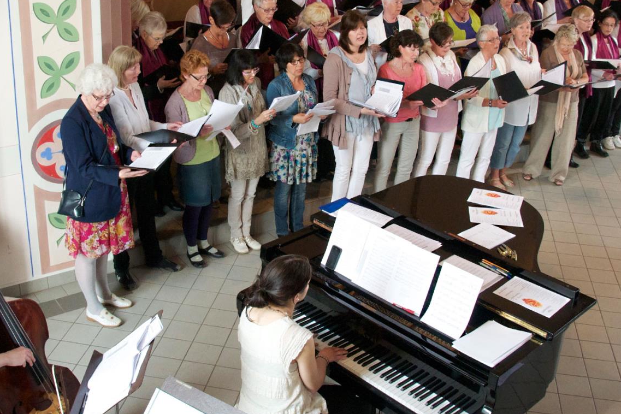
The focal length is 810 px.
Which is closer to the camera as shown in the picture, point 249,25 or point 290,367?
point 290,367

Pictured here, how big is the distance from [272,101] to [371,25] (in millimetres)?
1468

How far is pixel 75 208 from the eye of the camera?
173 inches

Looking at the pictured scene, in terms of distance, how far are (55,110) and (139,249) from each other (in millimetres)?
1240

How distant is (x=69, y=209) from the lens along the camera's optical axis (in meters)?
4.40

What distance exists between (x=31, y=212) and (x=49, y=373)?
6.00ft

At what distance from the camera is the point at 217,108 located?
188 inches

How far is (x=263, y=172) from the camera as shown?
219 inches

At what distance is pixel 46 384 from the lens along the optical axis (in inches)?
128

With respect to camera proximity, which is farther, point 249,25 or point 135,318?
point 249,25

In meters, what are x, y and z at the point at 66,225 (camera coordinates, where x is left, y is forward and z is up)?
(1.50, 4.95, -0.11)

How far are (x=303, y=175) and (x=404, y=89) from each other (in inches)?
38.6

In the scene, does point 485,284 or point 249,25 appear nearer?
point 485,284

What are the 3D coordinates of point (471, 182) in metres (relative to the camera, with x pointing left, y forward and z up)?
(-0.97, 4.84, 0.15)

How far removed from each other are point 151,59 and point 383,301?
9.24 ft

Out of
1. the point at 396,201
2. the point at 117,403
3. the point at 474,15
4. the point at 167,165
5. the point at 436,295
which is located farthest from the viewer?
the point at 474,15

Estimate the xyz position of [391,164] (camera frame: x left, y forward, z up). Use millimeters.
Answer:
(-649, 6411, 343)

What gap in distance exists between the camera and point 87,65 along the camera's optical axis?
15.6ft

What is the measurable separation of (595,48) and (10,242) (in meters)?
5.33

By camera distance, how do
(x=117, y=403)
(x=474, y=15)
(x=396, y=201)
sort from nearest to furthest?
(x=117, y=403) → (x=396, y=201) → (x=474, y=15)

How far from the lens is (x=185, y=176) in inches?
206

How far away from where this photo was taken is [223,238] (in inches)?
234

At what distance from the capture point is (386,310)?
3407 millimetres
